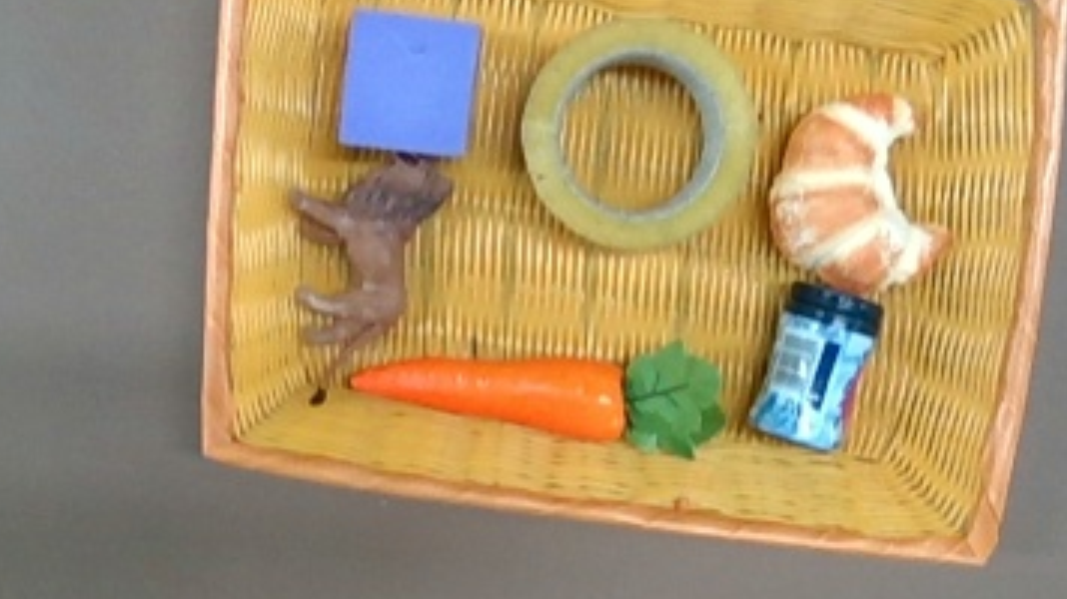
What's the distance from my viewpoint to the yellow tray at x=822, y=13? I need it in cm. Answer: ~56.3 cm.
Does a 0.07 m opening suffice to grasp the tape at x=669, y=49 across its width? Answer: No.
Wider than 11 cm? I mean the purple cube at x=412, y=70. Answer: No.
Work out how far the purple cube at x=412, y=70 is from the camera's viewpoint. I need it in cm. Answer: ~53.0 cm.
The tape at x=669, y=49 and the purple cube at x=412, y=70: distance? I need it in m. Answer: ~0.126 m.
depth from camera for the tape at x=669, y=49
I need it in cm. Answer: ~56.1 cm.
